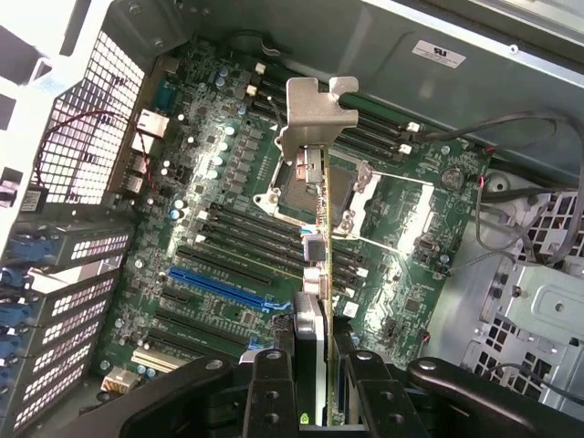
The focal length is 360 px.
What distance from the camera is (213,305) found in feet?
1.08

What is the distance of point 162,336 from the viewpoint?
0.33 meters

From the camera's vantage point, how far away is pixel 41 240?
21.1 cm

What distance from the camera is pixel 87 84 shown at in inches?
8.68

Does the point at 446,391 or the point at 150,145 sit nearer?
the point at 446,391

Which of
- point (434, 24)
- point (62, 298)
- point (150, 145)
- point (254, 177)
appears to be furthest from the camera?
point (254, 177)

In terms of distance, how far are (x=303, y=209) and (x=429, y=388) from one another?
23.7 centimetres

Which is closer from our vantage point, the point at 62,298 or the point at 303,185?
the point at 62,298

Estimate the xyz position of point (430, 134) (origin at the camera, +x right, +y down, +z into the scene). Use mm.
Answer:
(121, -77, 310)

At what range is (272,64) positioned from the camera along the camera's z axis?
32.2cm

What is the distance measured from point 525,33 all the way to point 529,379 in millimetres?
254

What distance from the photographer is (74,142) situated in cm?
22.8

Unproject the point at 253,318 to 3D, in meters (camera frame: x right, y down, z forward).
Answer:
(-0.035, 0.087, 0.330)

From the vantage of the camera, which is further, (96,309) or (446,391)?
(96,309)

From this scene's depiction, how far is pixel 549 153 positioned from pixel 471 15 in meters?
0.18

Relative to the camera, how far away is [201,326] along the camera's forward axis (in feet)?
1.08

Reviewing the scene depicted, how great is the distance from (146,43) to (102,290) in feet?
0.65

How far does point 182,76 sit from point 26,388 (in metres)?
0.27

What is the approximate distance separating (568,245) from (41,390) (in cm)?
39.6

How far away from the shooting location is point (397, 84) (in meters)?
0.28

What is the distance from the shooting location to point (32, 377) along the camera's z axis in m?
0.24

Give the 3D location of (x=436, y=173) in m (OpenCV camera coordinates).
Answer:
(0.134, -0.046, 0.330)

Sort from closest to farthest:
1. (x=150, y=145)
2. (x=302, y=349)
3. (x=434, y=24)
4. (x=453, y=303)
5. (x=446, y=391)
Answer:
1. (x=446, y=391)
2. (x=302, y=349)
3. (x=434, y=24)
4. (x=150, y=145)
5. (x=453, y=303)
